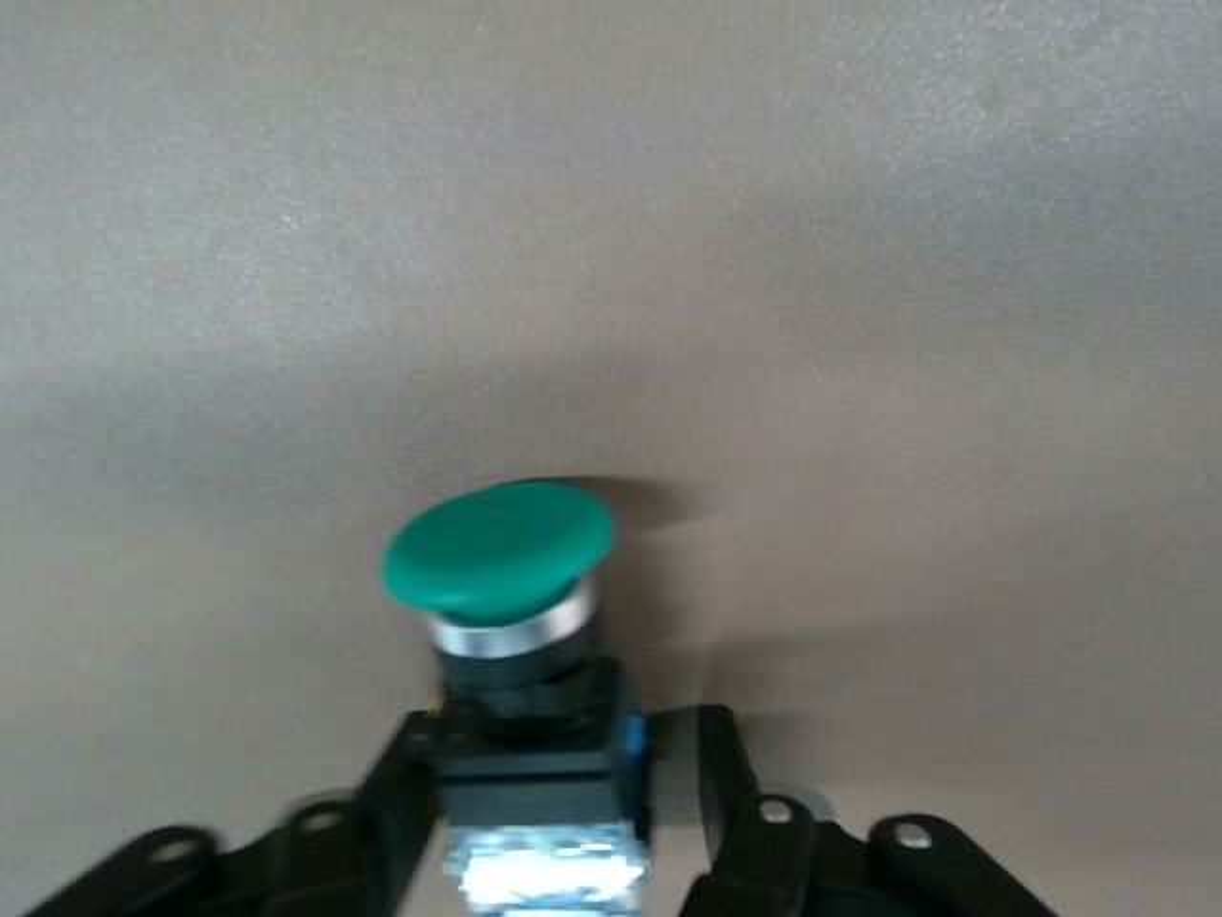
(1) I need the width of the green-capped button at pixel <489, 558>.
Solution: Somewhere near 3.7 cm.
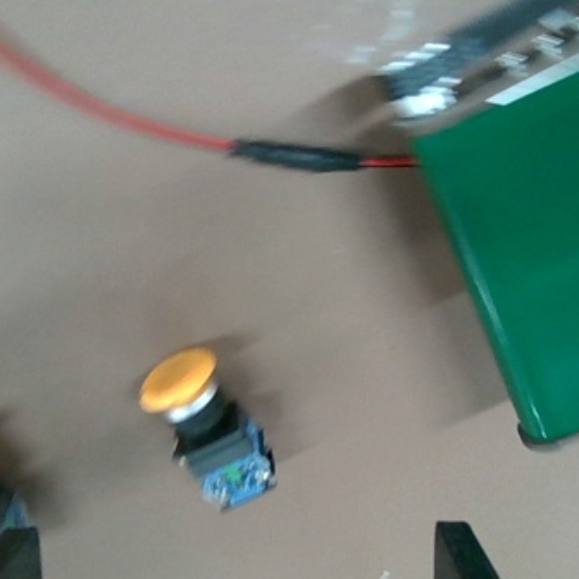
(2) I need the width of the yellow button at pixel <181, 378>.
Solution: Somewhere near 3.9 cm.
